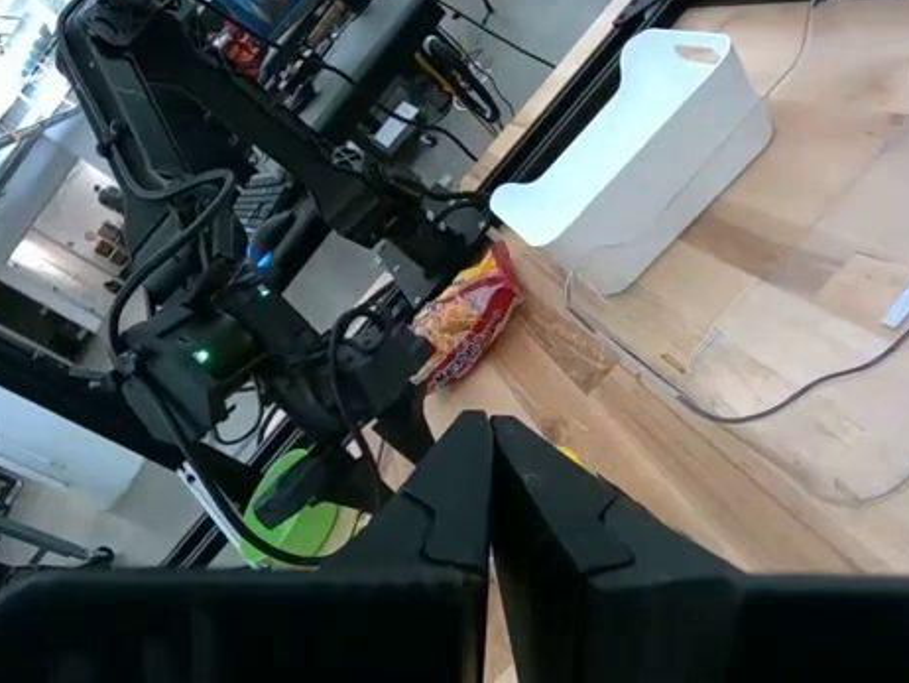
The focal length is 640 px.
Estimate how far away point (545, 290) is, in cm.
57.7
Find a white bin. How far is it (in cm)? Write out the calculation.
Position in the image: (652, 160)
Endpoints: (551, 257), (734, 51)
Span in the image = √((734 − 551)² + (257 − 51)²) = 276 px
True span ≈ 18.0 cm
Depth = focal length × true span ÷ span in the image = 640 × 18.0 ÷ 276 = 41.7 cm
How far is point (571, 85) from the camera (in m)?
0.743
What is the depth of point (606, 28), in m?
0.754
